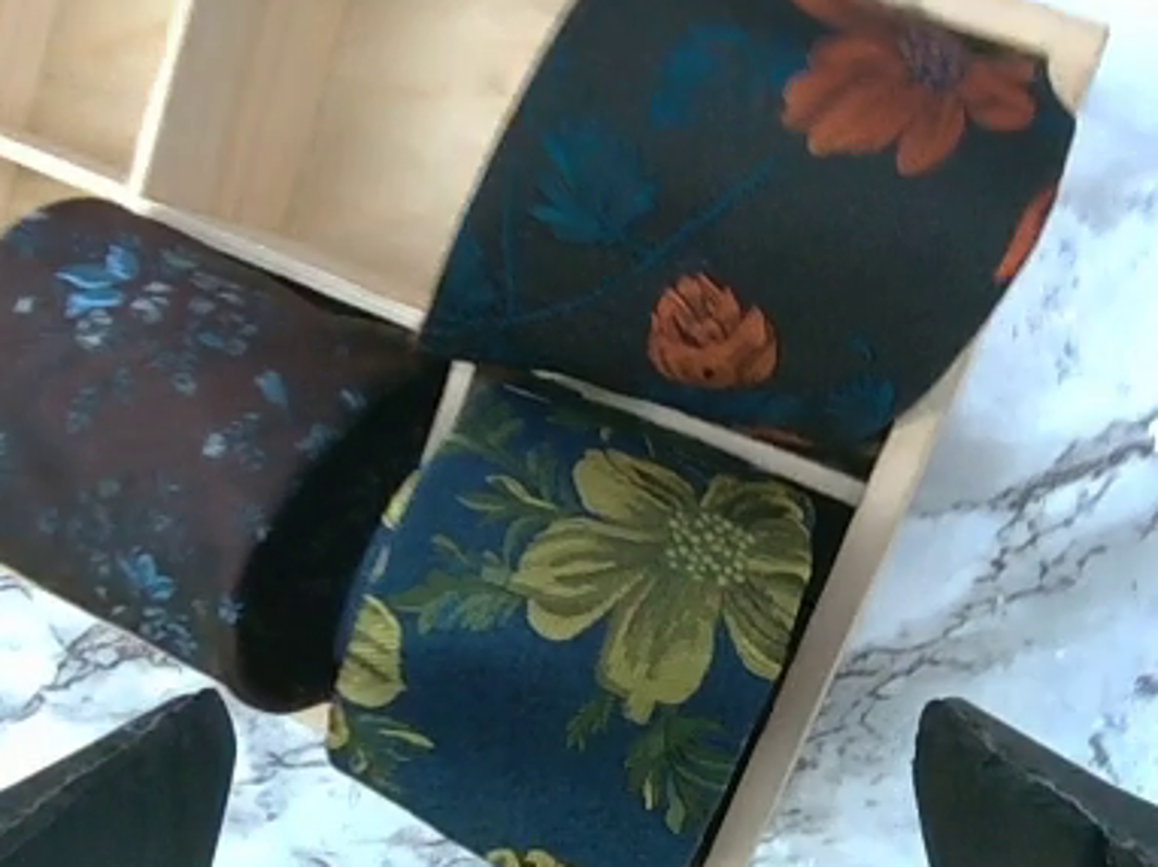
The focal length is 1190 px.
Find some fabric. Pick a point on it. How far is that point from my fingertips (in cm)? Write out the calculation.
Where the fingertips would meet: pixel (566, 731), depth ≈ 14.9 cm
Fabric: pixel (162, 431), depth ≈ 18.5 cm
Ahead = object depth - fingertip depth = 18.5 - 14.9 = 3.6 cm
Right of the fingertips ≈ -6.4 cm
Down from the fingertips ≈ -4.2 cm
Straight-line distance = sqrt(ahead^2 + right^2 + down^2) = sqrt(3.6^2 + (-6.4)^2 + (-4.2)^2) = 8.5 cm
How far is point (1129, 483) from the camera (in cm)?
23.1
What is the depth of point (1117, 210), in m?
0.225
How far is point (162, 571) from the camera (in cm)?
18.6
